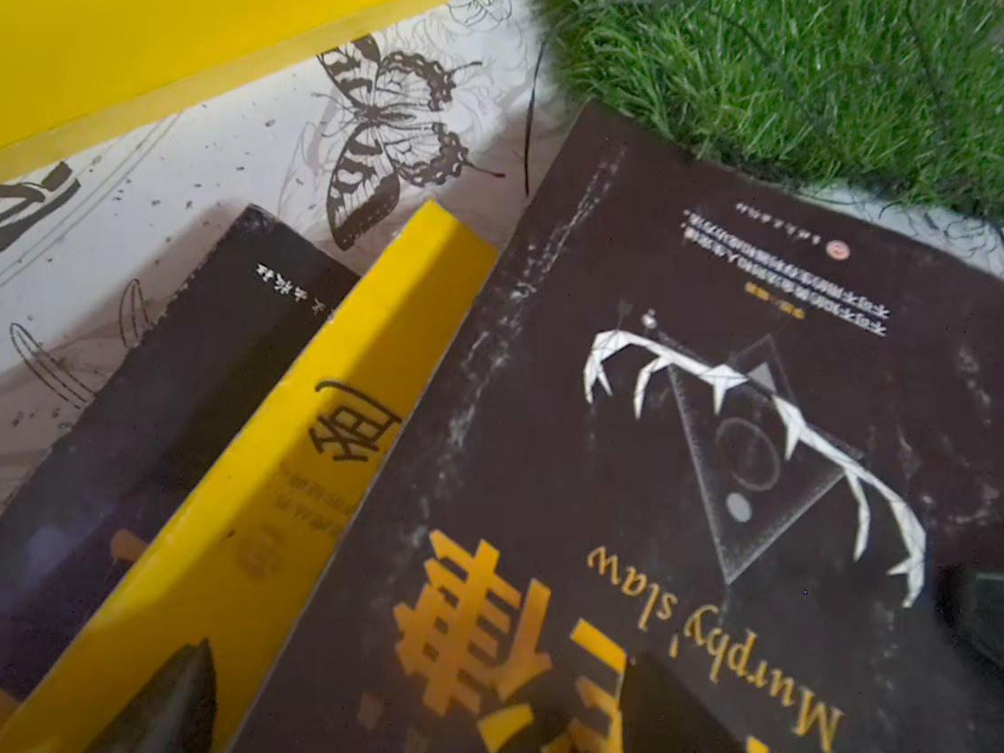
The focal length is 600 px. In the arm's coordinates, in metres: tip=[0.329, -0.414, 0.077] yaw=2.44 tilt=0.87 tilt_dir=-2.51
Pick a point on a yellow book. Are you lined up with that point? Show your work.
Yellow book: at (297, 469)
Spot straight below the gripper: (408, 691)
Gap right in the picture ≈ -0.018 m
Gap up in the picture ≈ 0.035 m
Picture right, in the arm's axes = (cos(yaw), sin(yaw)) = (cos(2.44), sin(2.44)) = (-0.764, 0.645)
Picture up, in the arm's axes = (-sin(yaw), cos(yaw)) = (-0.645, -0.764)
Move = gap right × picture right + gap up × picture up = -0.018 × (-0.764, 0.645) + 0.035 × (-0.645, -0.764) = (-0.009, -0.038) m
Target = tip + move = (0.329, -0.414) + (-0.009, -0.038) = (0.320, -0.452) m
Distance to move = √((-0.009)² + (-0.038)²) = 0.039 m
Lined up (within 0.02 m)? 0.039 ≥ 0.02, so no
